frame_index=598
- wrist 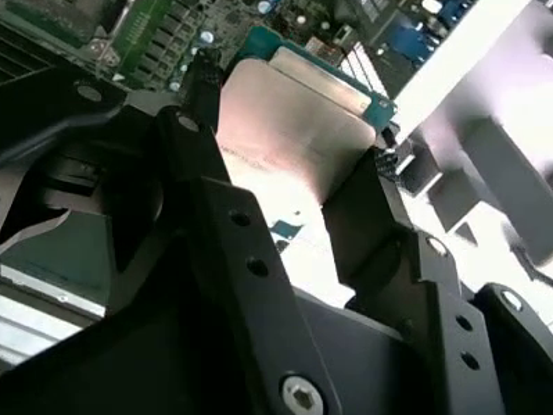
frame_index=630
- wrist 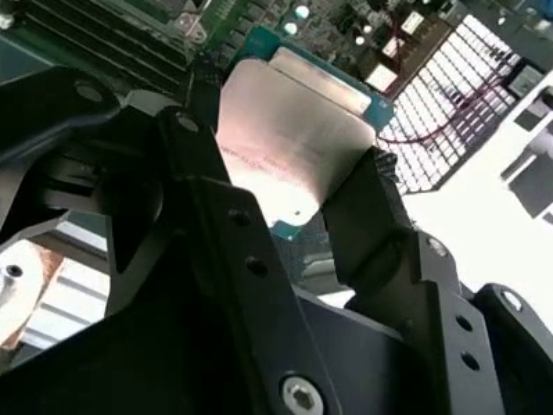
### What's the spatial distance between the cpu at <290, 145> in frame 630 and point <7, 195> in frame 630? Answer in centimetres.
7.8 centimeters.

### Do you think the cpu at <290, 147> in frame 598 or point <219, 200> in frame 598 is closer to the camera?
Point <219, 200> in frame 598.

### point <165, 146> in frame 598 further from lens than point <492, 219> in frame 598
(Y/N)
N.

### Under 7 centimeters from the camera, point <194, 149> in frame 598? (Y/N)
N.

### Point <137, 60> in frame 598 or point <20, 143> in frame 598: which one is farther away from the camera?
Point <137, 60> in frame 598.

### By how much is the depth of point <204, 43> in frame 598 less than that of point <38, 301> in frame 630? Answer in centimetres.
13.2 centimeters.

